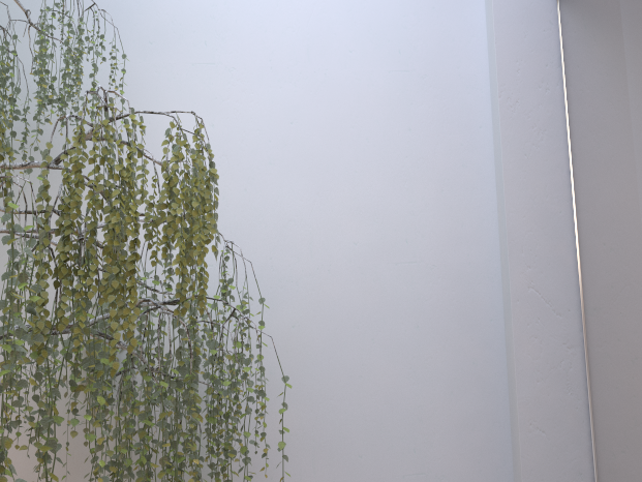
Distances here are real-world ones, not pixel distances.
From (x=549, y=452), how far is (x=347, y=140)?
1588 millimetres

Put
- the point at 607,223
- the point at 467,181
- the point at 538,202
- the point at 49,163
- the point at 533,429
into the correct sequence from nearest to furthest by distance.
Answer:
the point at 49,163, the point at 607,223, the point at 533,429, the point at 538,202, the point at 467,181

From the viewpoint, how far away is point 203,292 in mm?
2881

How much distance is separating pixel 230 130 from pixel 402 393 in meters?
1.31

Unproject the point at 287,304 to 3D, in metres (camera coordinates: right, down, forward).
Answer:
(-0.13, 0.25, 3.65)

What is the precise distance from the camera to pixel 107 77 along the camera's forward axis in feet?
13.2

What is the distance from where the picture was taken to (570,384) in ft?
10.8

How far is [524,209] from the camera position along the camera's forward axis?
11.7ft

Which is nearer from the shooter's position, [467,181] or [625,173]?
[625,173]

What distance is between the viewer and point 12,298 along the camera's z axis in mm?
2285

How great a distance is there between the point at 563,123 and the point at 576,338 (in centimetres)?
95

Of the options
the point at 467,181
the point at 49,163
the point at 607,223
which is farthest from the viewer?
the point at 467,181

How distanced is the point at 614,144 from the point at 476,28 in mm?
1298

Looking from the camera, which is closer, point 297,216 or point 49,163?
point 49,163

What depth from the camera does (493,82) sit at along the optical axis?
12.6 ft

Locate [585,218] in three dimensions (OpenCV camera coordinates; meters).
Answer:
(1.01, -0.11, 3.35)

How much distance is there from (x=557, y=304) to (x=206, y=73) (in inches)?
69.1

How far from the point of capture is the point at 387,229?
375 centimetres

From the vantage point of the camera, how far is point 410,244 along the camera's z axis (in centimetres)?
372

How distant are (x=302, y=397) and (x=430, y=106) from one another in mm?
1374

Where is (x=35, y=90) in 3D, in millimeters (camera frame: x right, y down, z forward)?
(-1073, -565, 3996)

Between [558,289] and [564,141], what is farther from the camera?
[564,141]

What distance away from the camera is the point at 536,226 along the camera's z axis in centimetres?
353
